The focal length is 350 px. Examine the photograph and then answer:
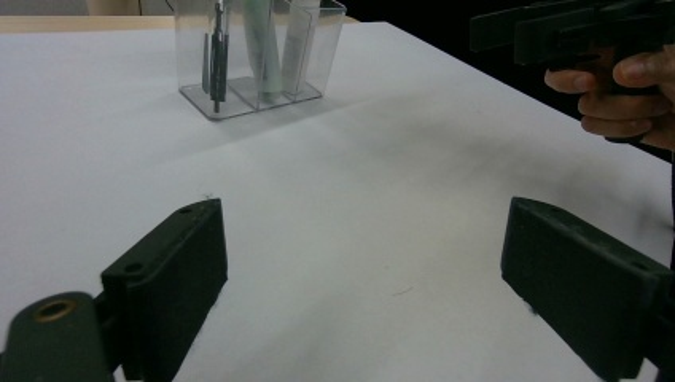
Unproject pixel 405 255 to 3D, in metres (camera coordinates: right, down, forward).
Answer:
(0.043, 0.041, 0.219)

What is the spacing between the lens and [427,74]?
1.609 feet

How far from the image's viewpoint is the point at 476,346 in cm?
18.3

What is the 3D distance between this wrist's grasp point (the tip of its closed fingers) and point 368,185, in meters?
0.150

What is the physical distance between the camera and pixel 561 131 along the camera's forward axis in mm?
455

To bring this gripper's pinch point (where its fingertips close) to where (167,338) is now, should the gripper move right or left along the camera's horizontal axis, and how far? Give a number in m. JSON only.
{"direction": "left", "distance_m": 0.042}

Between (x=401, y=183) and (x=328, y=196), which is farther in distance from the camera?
(x=401, y=183)

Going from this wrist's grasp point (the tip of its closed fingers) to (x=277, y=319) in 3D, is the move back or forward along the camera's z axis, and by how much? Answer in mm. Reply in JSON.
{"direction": "forward", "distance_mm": 53}

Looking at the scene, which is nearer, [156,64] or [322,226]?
[322,226]

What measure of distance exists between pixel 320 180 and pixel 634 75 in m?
0.219

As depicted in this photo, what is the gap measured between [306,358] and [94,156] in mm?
178

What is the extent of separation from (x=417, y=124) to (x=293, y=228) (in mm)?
206

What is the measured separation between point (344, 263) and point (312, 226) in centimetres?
3.2

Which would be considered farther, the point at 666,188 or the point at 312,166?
the point at 666,188

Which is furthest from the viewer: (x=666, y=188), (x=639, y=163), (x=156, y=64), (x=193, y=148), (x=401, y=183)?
(x=639, y=163)

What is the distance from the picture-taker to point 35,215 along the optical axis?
174mm

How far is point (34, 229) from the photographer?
16.8cm

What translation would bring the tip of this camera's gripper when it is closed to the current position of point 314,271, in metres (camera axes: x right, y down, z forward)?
(-0.022, 0.037, 0.078)

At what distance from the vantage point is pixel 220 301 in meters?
0.165

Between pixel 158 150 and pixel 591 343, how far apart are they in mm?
244

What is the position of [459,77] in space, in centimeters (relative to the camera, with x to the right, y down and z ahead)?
(18.2, -17.1, 51.4)

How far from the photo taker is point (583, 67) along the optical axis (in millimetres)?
261

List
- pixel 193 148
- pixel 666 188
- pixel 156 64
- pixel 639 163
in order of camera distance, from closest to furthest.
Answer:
pixel 193 148 → pixel 156 64 → pixel 666 188 → pixel 639 163

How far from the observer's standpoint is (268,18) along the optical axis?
244 mm

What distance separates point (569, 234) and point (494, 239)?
0.190 metres

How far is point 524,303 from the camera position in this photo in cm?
21.3

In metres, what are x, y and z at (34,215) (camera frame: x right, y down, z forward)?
(-0.154, 0.012, 0.174)
